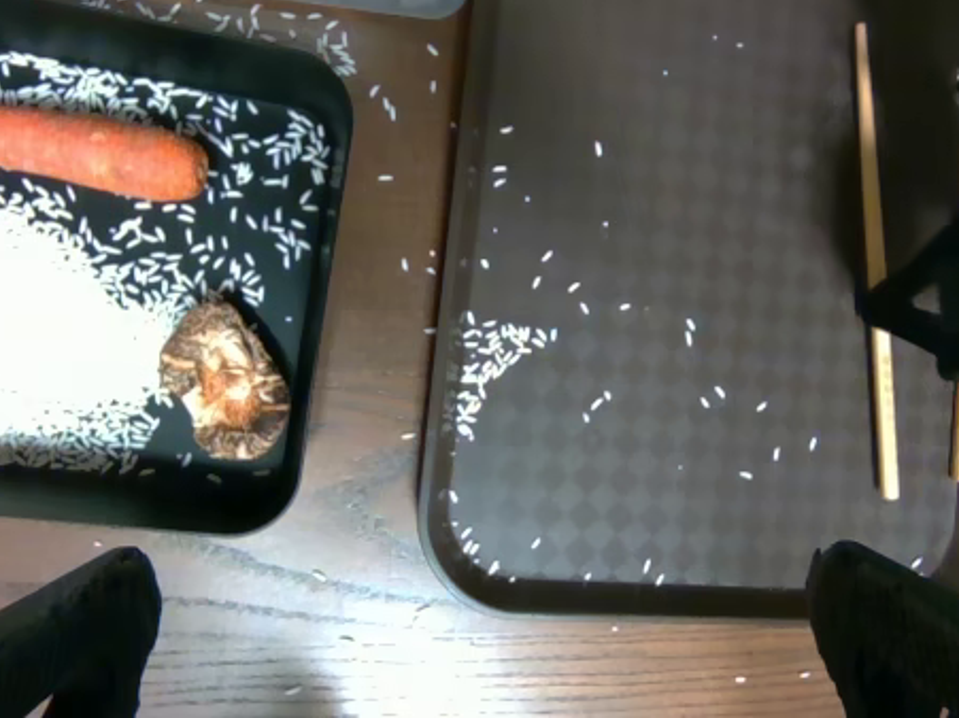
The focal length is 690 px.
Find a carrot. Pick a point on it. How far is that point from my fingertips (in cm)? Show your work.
Where the fingertips would meet: pixel (478, 580), depth ≈ 9.5 cm
Carrot: pixel (128, 158), depth ≈ 26.1 cm
Ahead = object depth − fingertip depth = 26.1 − 9.5 = 16.6 cm
Right of the fingertips ≈ -13.5 cm
Down from the fingertips ≈ -10.2 cm
Straight-line distance = √(ahead² + right² + down²) = √(16.6² + (-13.5)² + (-10.2)²) = 23.7 cm
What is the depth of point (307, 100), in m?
0.300
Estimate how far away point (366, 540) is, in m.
0.306
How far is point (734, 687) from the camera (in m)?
0.340
